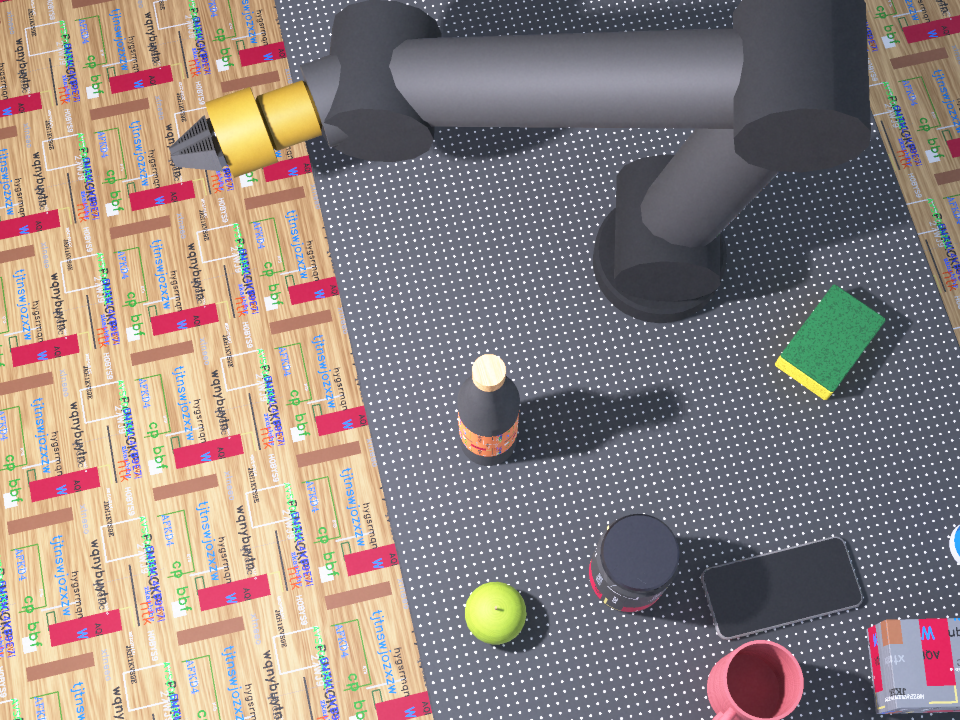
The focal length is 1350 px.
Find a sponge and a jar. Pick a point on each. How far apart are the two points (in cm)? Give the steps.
Sponge: pixel (830, 342), depth ≈ 142.2 cm
Jar: pixel (634, 562), depth ≈ 125.9 cm
Offset in the image plane ≈ 30.5 cm
Depth offset = 142.2 - 125.9 = 16.3 cm
Straight-line distance = √(offset in the image plane² + depth offset²) = √(30.5² + 16.3²) = 34.6 cm
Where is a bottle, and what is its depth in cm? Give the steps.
Position in the image: (488, 412)
Edges: (458, 410), (518, 410)
Apparent size = 518 - 458 = 60 px
Real size ≈ 5.7 cm
Depth = focal length × real size / apparent size = 1350 × 5.7 / 60 = 128.2 cm
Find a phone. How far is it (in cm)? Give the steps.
Position in the image: (781, 588)
Edges: (709, 606), (853, 569)
Apparent size = √((853 - 709)² + (606 - 569)²) = 149 px
Real size ≈ 15.2 cm
Depth = focal length × real size / apparent size = 1350 × 15.2 / 149 = 137.7 cm
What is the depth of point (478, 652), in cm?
135.5
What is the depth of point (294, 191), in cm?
225.4
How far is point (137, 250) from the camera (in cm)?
222.1
